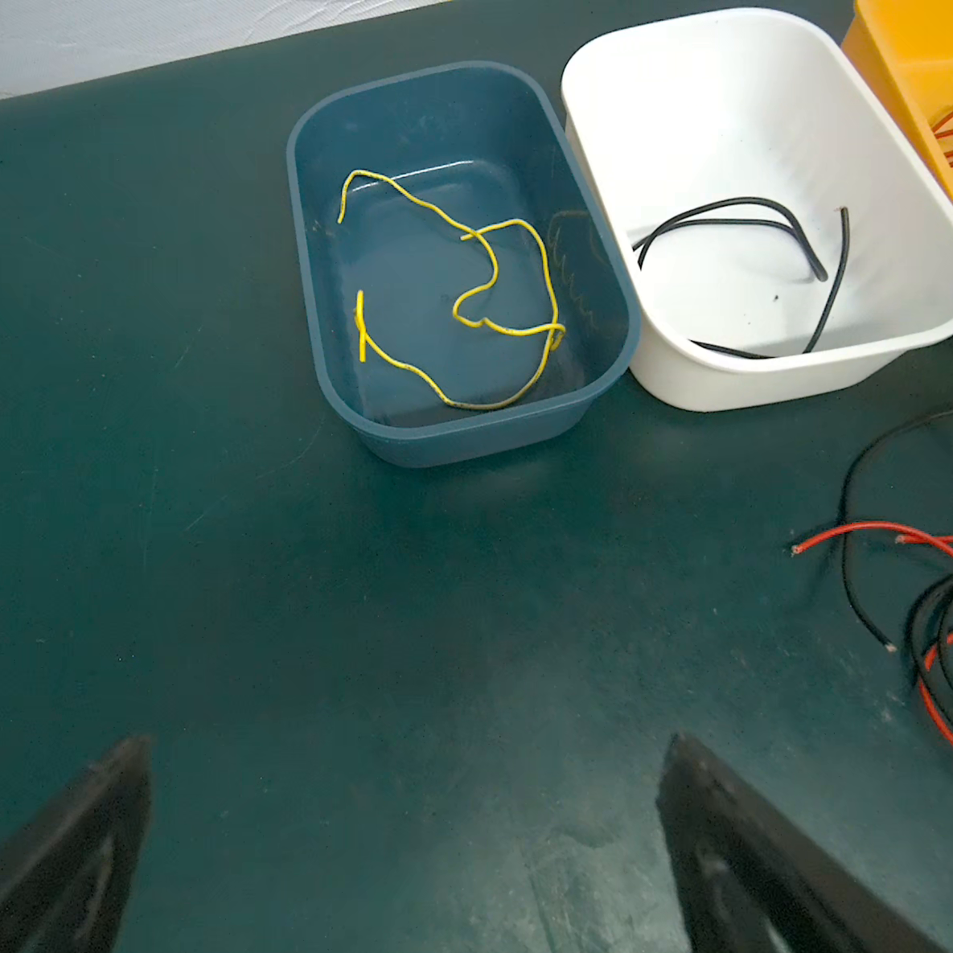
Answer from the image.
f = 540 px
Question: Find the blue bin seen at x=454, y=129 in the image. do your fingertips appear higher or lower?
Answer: lower

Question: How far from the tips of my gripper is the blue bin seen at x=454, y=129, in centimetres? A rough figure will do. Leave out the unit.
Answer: 40

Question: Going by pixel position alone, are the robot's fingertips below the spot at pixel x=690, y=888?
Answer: no

